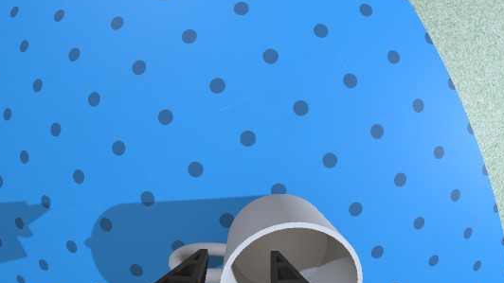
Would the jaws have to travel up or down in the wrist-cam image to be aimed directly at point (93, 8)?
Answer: Direction: up.
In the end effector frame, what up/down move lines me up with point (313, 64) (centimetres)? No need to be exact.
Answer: Roughly 6 cm up.
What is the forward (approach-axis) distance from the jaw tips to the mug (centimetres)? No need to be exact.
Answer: Approx. 10 cm.
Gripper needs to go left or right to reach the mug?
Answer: Right!
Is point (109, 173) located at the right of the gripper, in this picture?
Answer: no
